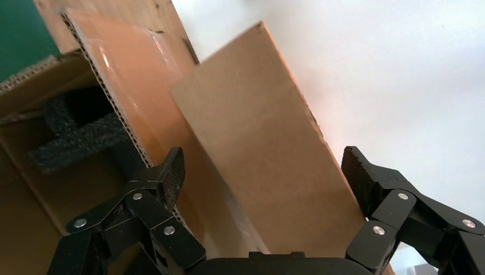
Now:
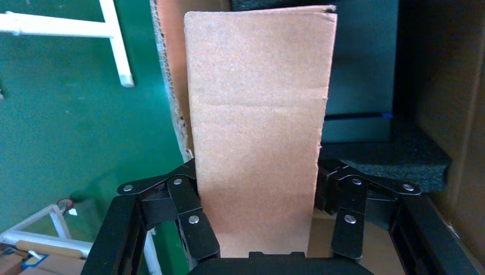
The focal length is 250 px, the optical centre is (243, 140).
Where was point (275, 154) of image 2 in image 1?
moved
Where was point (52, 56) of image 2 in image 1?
out of view
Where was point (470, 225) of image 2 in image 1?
out of view
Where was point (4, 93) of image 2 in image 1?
out of view
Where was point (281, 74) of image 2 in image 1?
moved
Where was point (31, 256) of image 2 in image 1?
out of view
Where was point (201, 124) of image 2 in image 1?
moved
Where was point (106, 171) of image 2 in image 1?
out of view
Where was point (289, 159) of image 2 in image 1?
moved
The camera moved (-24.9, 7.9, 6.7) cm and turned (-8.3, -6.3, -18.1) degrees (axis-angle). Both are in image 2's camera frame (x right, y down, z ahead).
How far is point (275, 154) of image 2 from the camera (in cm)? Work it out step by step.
Same point in image 1: it moved, so can't triangulate
Depth by eye ~ 11.1 cm
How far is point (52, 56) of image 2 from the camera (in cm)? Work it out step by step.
Same point in image 1: out of view, so can't triangulate
Depth by eye ~ 147.8 cm
